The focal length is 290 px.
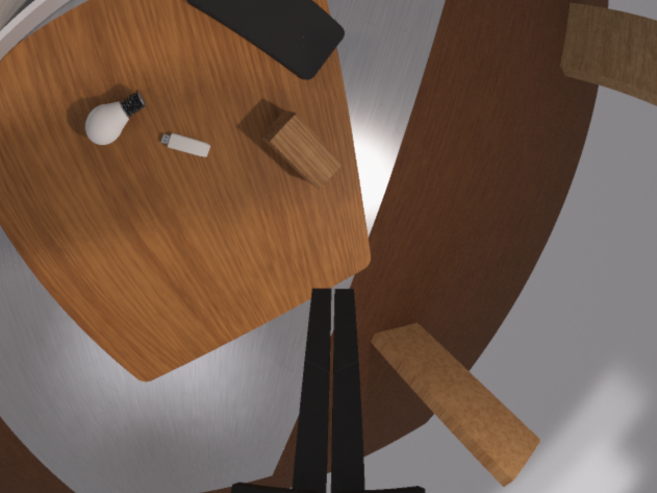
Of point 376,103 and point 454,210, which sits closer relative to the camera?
point 376,103

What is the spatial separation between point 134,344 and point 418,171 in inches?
55.37

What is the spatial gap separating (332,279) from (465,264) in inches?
82.41

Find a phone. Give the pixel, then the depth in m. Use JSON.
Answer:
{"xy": [278, 27], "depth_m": 0.204}

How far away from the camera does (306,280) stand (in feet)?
1.238

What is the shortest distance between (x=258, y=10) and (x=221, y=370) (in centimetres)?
43.7

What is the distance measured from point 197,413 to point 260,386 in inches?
4.86

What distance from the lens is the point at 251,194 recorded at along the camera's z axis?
11.13 inches

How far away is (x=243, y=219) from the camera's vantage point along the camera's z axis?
29.1 cm

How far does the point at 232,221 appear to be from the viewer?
11.27 inches

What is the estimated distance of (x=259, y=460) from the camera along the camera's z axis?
23.96 inches

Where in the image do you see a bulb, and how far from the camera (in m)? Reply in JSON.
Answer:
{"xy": [111, 119], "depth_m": 0.161}

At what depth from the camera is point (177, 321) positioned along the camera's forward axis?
30.6 centimetres

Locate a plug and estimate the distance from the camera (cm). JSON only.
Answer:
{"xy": [185, 144], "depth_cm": 22.1}

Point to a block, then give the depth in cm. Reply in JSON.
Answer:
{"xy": [301, 148], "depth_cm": 25.5}

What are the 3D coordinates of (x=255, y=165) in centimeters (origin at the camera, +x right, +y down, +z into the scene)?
(-7.0, -7.8, 27.0)

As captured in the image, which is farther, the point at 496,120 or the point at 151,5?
the point at 496,120

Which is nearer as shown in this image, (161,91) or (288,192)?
(161,91)

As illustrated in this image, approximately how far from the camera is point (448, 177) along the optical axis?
1553mm

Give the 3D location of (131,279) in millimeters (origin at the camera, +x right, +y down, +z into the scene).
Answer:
(-203, 35, 254)

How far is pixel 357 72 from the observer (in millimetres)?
270
